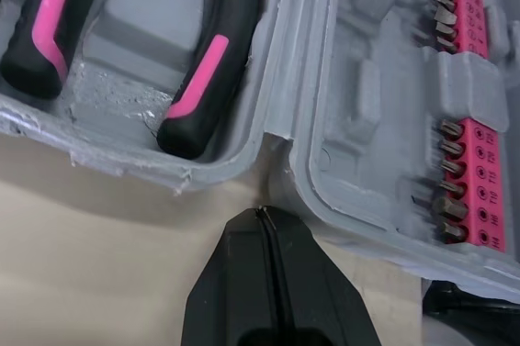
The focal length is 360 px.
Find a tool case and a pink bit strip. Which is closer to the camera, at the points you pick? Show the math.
Tool case: at (307, 106), depth ≈ 9.6 cm
Pink bit strip: at (477, 151), depth ≈ 12.5 cm
Compare the depths: 9.6 < 12.5
Closer: tool case
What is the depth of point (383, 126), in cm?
12.5
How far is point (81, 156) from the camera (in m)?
0.083
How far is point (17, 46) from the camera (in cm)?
7.6
